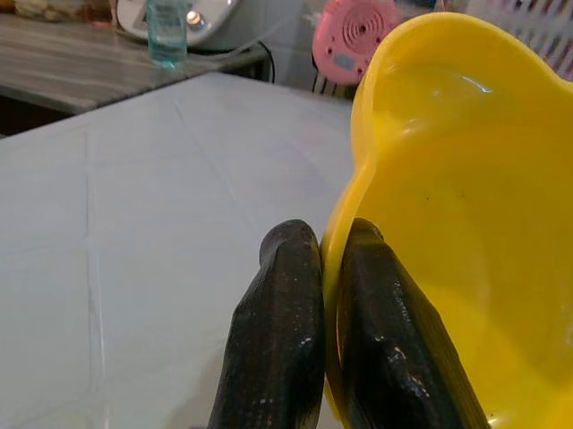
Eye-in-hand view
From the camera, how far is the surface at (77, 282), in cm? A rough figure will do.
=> 20 centimeters
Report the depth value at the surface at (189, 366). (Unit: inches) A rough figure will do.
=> 6 inches
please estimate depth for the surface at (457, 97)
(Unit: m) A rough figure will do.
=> 0.13 meters
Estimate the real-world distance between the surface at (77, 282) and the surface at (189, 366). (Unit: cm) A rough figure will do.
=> 8 centimeters
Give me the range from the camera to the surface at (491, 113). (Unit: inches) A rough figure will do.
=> 5 inches
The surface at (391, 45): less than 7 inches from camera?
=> yes
